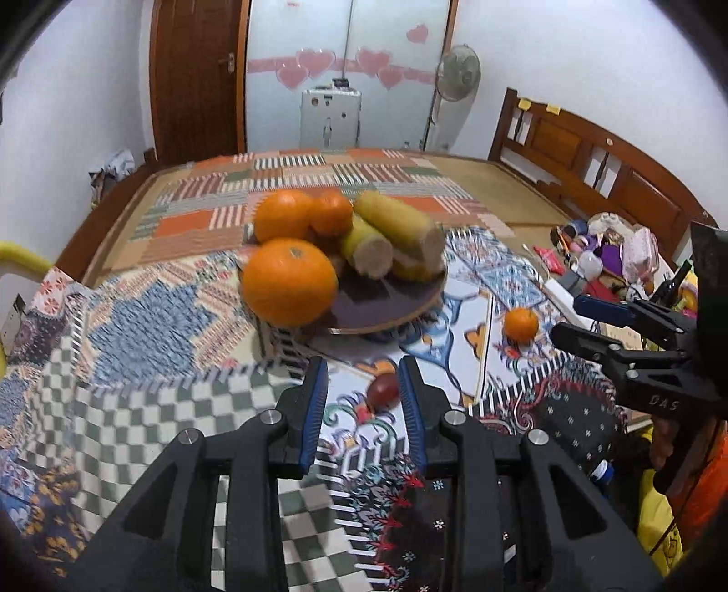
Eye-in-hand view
nearest pick (the spot at (x=240, y=366), the spot at (x=559, y=303)):
the spot at (x=240, y=366)
the spot at (x=358, y=339) depth value:
21.6 centimetres
depth at the spot at (x=523, y=181):
129.3 centimetres
